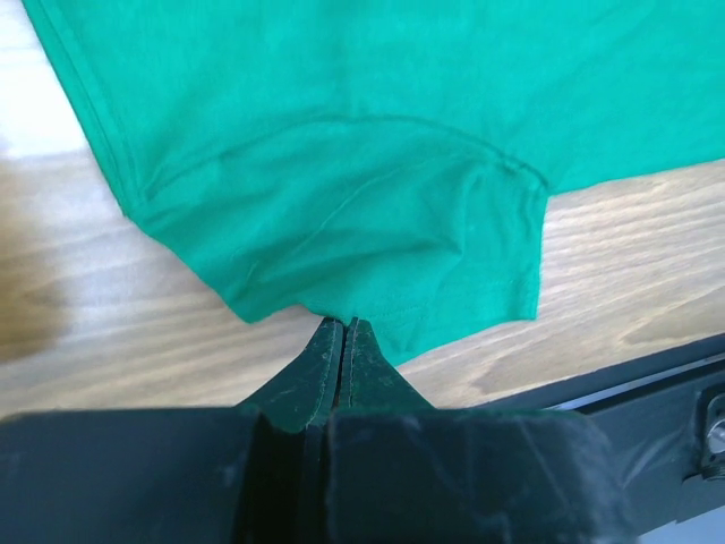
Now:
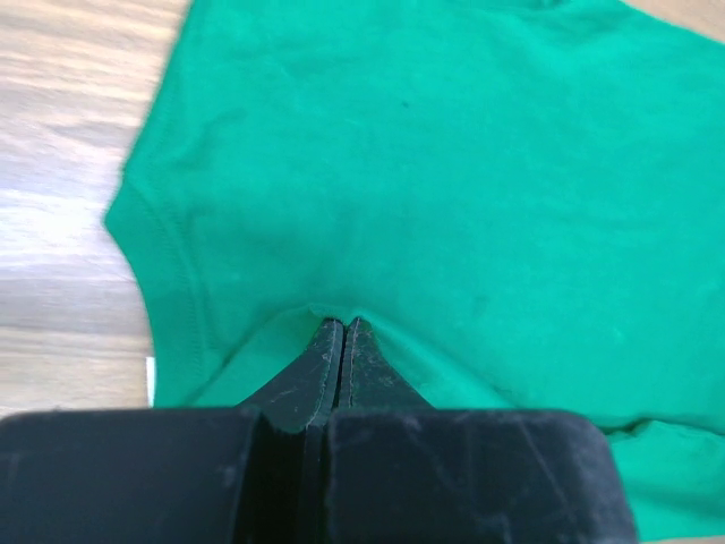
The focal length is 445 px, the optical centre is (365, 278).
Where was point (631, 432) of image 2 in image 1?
out of view
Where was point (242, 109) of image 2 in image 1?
out of view
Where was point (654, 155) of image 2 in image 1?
out of view
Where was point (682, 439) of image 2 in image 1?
out of view
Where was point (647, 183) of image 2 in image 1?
out of view
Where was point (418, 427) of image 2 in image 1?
on the gripper
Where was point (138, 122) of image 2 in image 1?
out of view
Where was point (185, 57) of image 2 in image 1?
out of view
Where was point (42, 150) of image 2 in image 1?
out of view
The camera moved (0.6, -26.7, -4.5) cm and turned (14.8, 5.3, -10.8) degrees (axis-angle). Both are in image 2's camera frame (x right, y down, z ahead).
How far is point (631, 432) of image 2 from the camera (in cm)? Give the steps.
In image 1: out of view, so can't triangulate
Estimated depth ~ 31.2 cm
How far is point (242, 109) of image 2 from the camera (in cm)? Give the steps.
In image 1: out of view, so can't triangulate
Estimated depth ~ 20.8 cm
